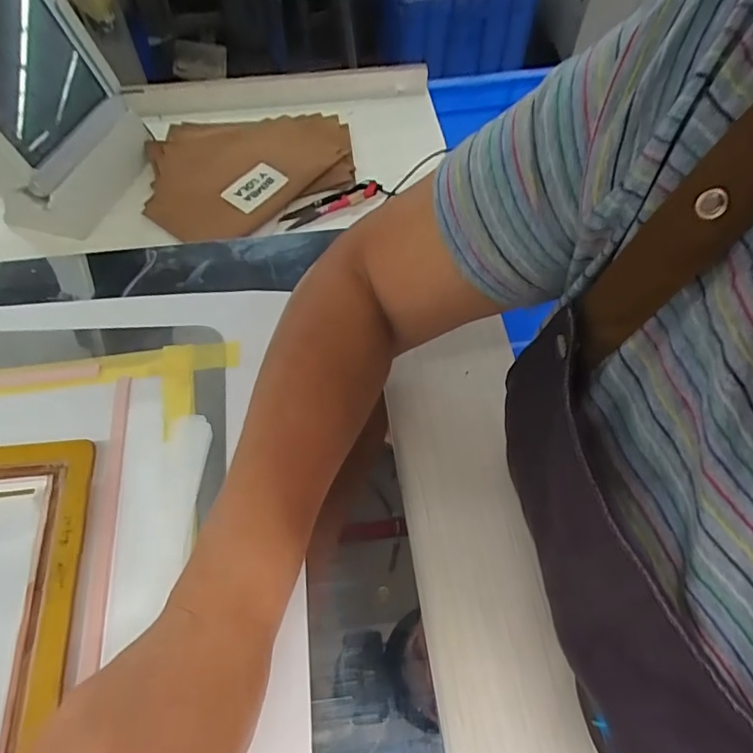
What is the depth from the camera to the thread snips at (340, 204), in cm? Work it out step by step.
Edges: (281, 222), (382, 185)
Physical size parallel to the image plane ~ 10.8 cm
Size in the image = sqrt((382 - 281)**2 + (222 - 185)**2) = 108 px
Focal length ~ 510 px
Distance from the camera = focal length * physical size / size in the image = 510 * 10.8 / 108 = 51.0 cm
